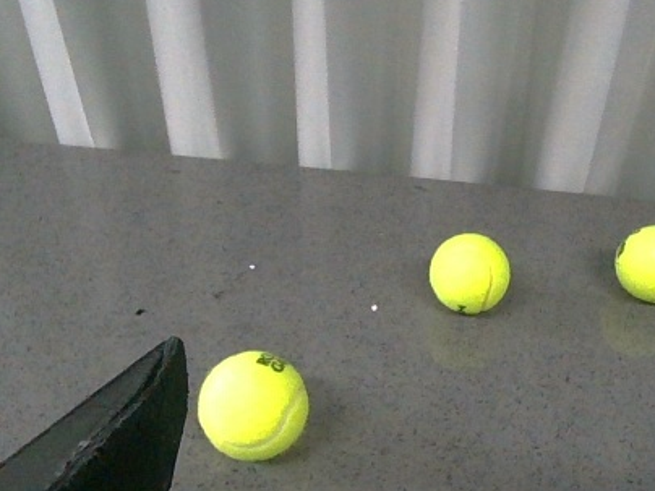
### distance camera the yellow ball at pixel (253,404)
15.0 in

